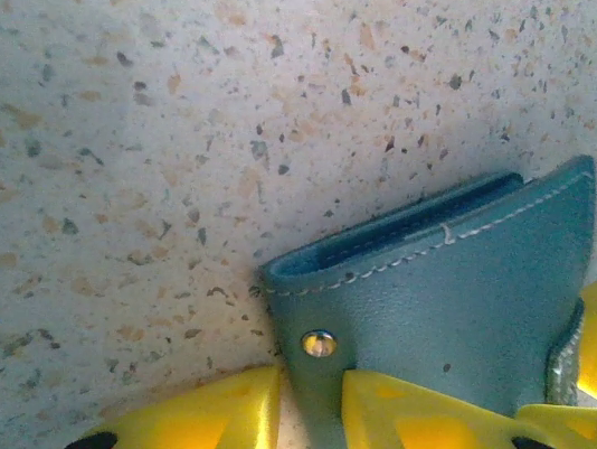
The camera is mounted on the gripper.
the surface at [273, 200] depth (from camera) ... 82 millimeters
distance camera to the surface at [26, 420] ... 69 millimeters
foreground pick, the surface at [527, 136] vs the surface at [286, 212] ... The surface at [286, 212]
depth at the surface at [3, 334] ... 65 millimeters
farther item, the surface at [231, 352] vs the surface at [65, 203] ... The surface at [231, 352]
the surface at [231, 352] to the surface at [527, 136] straight line ... 95 millimeters
